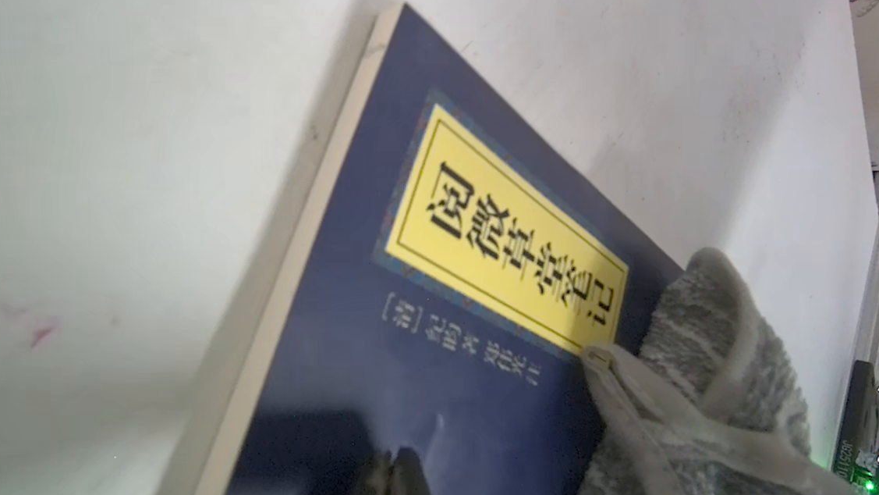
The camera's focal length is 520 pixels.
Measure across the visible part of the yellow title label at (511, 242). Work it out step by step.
Real size ≈ 3.1 cm
Edge pixels: (478, 303), (539, 192)
Apparent size = √((539 − 478)² + (303 − 192)²) = 127 px
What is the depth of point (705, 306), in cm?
15.9
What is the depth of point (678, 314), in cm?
16.0
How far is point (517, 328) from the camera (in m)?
0.12
